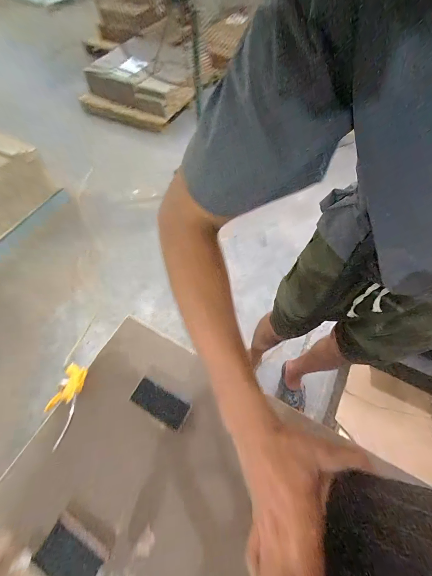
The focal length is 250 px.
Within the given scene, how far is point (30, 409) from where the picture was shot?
1154 mm

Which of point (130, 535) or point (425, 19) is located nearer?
point (425, 19)

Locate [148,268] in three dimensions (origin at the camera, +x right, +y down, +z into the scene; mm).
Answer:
(-438, -123, 1633)

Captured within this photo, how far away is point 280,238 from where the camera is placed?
159.2 cm

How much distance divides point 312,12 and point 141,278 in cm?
155.1

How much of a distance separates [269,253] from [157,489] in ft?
4.549

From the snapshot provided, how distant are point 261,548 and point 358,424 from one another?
119.1 centimetres

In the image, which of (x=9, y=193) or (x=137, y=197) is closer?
(x=9, y=193)

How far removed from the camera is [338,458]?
0.827 ft

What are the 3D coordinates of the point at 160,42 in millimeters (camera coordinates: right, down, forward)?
(-454, -2016, 2065)

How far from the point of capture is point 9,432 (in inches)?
46.05

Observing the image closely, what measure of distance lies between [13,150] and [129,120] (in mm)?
1017

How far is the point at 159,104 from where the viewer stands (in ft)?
7.168

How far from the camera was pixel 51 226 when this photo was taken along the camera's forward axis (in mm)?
1816

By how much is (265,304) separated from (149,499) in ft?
4.335

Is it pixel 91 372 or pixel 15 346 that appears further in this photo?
pixel 15 346

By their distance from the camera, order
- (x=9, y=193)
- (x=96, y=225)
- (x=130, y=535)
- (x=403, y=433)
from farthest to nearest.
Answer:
1. (x=96, y=225)
2. (x=9, y=193)
3. (x=403, y=433)
4. (x=130, y=535)

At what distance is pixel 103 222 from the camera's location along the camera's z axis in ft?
6.663

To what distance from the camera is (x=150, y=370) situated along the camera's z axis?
0.514 m

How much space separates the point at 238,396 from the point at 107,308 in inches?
54.49

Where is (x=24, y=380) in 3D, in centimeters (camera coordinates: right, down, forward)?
(-95.1, 46.0, 125.4)

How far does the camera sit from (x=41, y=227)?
1.778 meters

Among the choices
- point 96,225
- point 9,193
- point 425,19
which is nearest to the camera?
point 425,19
